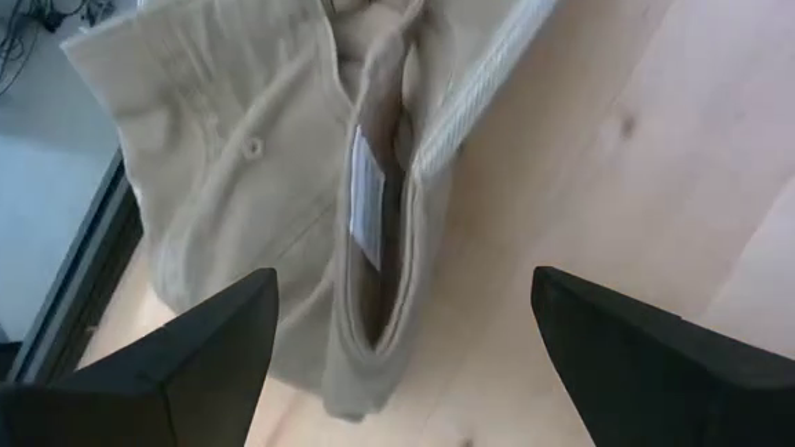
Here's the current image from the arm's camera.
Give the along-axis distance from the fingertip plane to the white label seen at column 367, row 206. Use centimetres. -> About 1.0 cm, forward only.
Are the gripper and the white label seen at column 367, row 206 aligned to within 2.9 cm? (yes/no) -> yes
